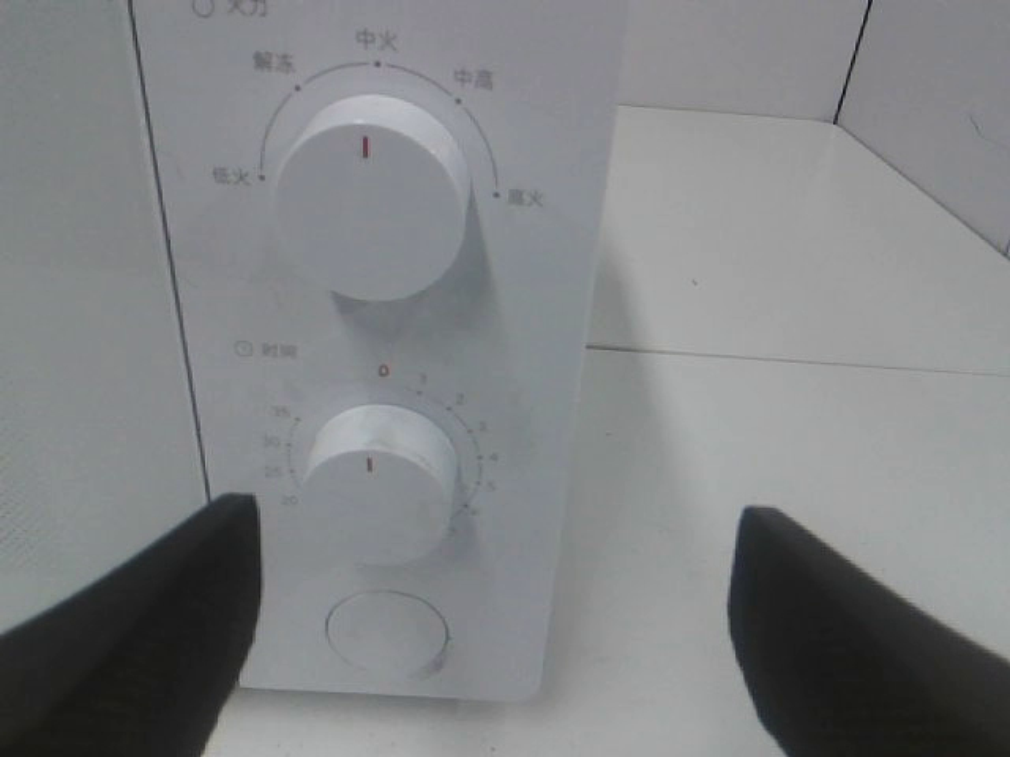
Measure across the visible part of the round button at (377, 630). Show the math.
Physical span ≈ 3.6 cm
Edges: (327, 621), (447, 643)
Apparent span = sqrt((447 - 327)^2 + (643 - 621)^2) = 122 px
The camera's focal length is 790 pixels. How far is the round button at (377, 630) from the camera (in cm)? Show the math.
Depth = focal length * physical span / apparent span = 790 * 3.6 / 122 = 23.3 cm
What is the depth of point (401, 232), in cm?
15.3
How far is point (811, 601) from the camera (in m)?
0.099
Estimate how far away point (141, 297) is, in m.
0.180
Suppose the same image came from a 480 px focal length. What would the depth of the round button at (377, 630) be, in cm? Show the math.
Depth = focal length * physical span / apparent span = 480 * 3.6 / 122 = 14.2 cm
